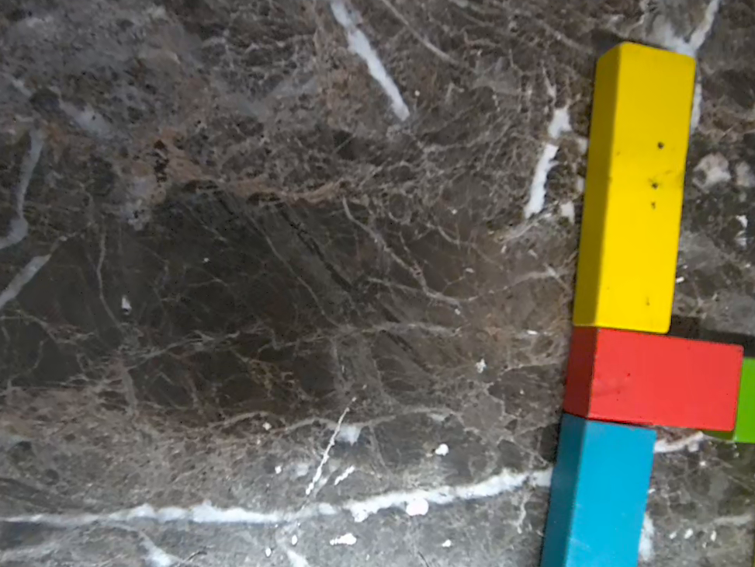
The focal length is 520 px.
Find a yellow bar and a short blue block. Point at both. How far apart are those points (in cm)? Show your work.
Yellow bar: at (643, 77), depth ≈ 17.7 cm
Short blue block: at (602, 472), depth ≈ 18.0 cm
Offset in the image plane ≈ 12.6 cm
Depth offset = 18.0 - 17.7 = 0.3 cm
Total distance = sqrt(offset in the image plane^2 + depth offset^2) = sqrt(12.6^2 + 0.3^2) = 12.6 cm
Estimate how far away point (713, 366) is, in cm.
18.6
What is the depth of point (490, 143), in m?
0.183
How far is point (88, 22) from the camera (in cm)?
15.7
